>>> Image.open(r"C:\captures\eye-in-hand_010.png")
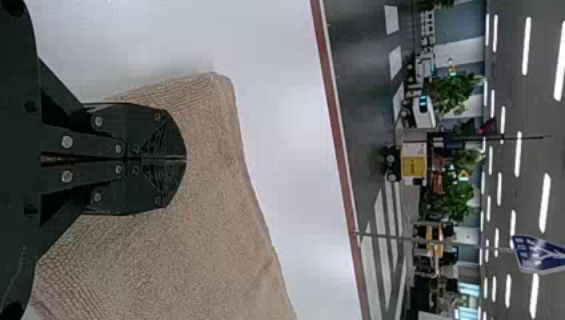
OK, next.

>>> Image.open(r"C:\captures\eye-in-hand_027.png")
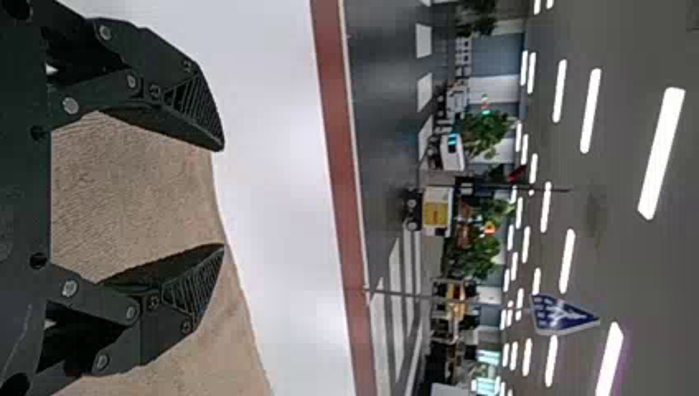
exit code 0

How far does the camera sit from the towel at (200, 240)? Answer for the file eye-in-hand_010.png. Close to 24.8 centimetres.
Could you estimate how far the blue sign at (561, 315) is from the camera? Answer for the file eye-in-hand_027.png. About 289.3 centimetres from the camera.
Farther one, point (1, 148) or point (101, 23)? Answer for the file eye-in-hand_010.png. Point (101, 23) is more distant.
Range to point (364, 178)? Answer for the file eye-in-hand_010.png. Its depth is about 396.2 centimetres.
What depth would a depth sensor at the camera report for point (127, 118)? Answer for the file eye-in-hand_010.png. Around 14.9 centimetres.
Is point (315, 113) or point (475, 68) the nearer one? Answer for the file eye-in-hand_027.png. Looks like point (315, 113).
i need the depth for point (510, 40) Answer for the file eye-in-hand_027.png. 1223.6 centimetres, roughly.
